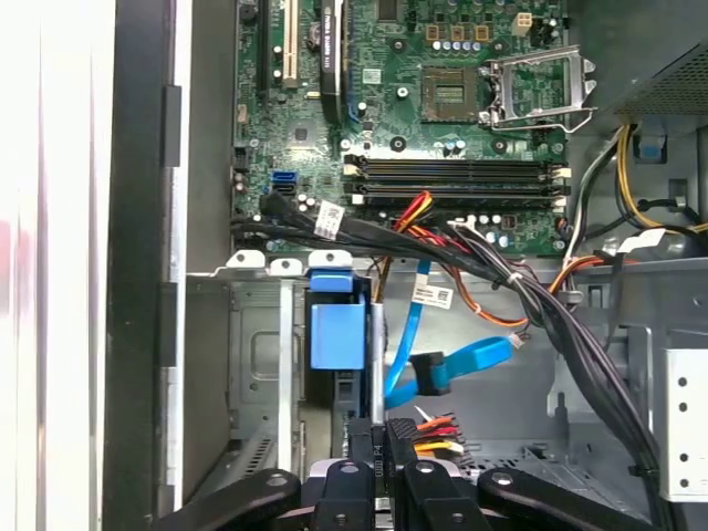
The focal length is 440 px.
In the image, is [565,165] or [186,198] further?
[565,165]

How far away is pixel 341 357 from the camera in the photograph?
177 mm

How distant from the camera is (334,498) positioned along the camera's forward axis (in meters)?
0.097

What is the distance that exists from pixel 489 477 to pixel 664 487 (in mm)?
122

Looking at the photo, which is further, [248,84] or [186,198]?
[248,84]

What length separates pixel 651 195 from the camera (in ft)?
1.091

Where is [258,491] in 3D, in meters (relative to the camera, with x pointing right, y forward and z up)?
(-0.021, 0.100, -0.051)

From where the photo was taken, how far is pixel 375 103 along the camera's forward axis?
324 mm

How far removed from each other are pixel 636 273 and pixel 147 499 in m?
0.258

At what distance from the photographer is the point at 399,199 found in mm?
301

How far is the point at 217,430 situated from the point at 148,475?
126 mm

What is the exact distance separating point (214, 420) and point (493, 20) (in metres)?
0.345

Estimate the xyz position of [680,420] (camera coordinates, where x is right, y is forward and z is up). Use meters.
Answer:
(0.132, 0.174, -0.060)

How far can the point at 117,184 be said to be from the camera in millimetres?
161

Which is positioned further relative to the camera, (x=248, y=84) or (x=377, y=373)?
(x=248, y=84)

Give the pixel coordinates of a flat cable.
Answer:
(443, 366)

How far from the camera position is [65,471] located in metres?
0.331

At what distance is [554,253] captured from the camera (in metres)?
0.321
